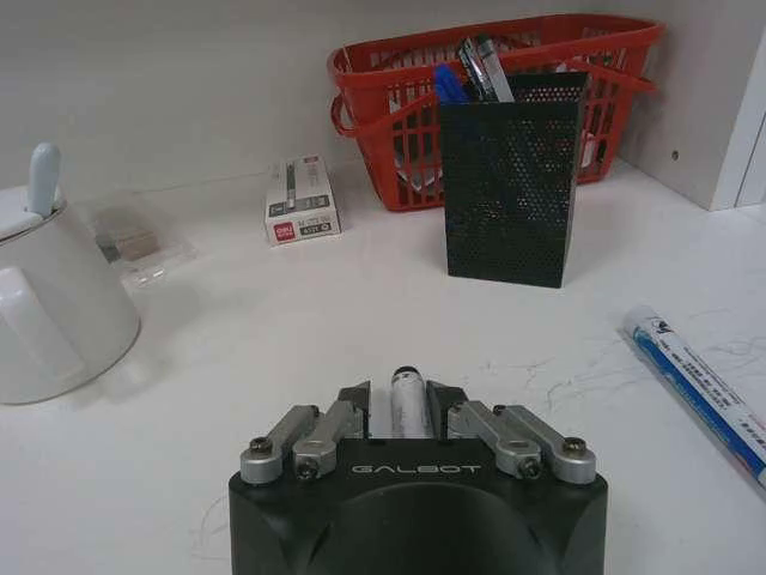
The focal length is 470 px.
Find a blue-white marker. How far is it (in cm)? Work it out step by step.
Position in the image: (705, 389)
Edges: (690, 408), (722, 379)
Span in pixels = √((722 − 690)² + (408 − 379)²) = 43 px
True span ≈ 1.8 cm
Depth = focal length × true span ÷ span in pixels = 470 × 1.8 ÷ 43 = 19.7 cm
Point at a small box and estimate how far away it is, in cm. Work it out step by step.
Position in the image: (301, 200)
Edges: (264, 206), (332, 193)
Span in pixels = √((332 − 264)² + (206 − 193)²) = 69 px
True span ≈ 5.8 cm
Depth = focal length × true span ÷ span in pixels = 470 × 5.8 ÷ 69 = 39.5 cm
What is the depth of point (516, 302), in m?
0.28
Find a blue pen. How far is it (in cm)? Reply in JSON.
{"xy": [450, 84], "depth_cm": 24.4}
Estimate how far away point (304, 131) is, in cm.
50.9
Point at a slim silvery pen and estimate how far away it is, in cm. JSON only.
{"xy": [406, 401], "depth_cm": 20.6}
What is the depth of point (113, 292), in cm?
27.7
